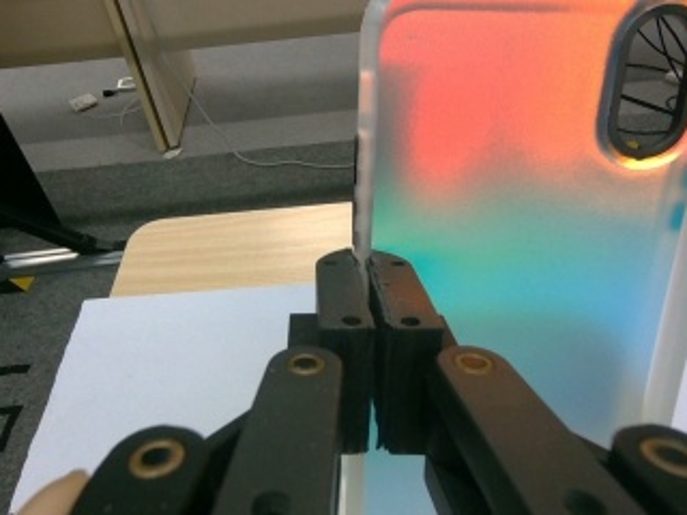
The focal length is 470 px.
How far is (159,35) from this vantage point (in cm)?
138.1

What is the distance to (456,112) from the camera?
129mm

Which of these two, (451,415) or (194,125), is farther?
(194,125)

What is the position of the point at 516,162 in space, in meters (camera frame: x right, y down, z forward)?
(0.050, -0.027, 0.136)

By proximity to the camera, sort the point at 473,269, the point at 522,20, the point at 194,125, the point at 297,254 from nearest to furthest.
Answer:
the point at 522,20
the point at 473,269
the point at 297,254
the point at 194,125

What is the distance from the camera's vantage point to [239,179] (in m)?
1.507

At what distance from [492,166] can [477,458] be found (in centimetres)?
9.7

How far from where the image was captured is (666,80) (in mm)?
1682

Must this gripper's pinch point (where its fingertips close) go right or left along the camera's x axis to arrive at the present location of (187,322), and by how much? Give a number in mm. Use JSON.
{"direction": "left", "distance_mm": 98}

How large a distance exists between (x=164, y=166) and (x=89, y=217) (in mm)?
311

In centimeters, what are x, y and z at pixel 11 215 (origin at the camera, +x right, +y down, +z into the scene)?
(-80.7, -10.2, 108.8)

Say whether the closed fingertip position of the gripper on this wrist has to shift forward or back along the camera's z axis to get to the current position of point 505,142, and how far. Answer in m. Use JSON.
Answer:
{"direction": "forward", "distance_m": 0.020}

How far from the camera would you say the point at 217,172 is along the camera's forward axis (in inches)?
60.42

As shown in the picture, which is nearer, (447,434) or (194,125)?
(447,434)

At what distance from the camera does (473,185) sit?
0.138 metres

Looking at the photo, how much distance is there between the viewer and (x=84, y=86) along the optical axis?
1.997 meters

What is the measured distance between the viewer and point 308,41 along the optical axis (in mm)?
2253

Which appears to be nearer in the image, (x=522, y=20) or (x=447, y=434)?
(x=447, y=434)

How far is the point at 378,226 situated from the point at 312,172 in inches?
55.54

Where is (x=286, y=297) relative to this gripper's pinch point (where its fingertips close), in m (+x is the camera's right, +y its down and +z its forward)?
(-0.040, 0.017, 0.174)

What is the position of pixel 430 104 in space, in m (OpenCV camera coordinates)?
(0.023, -0.042, 0.128)

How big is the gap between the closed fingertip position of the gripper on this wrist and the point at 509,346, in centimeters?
7.1

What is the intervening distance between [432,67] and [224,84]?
6.737 feet

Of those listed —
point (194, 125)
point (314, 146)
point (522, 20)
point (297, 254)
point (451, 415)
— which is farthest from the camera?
point (194, 125)

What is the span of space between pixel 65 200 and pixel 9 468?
876 mm

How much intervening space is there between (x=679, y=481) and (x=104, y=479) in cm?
6.4

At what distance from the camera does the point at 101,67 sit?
2129 millimetres
